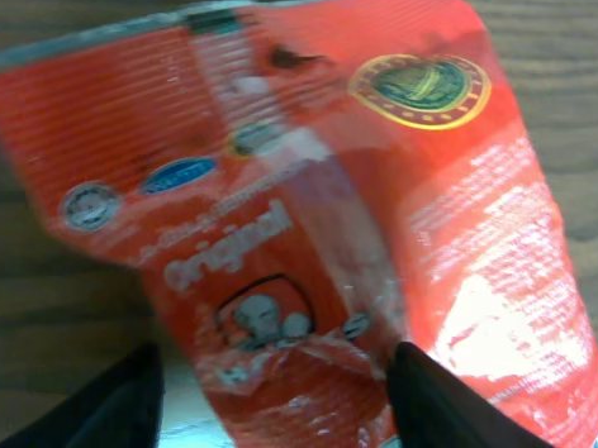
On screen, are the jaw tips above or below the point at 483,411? above
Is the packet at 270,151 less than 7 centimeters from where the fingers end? yes
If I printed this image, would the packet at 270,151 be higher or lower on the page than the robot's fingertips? higher
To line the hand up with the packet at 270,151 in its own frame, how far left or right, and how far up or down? right by 0.1 centimeters; up by 4.8 centimeters
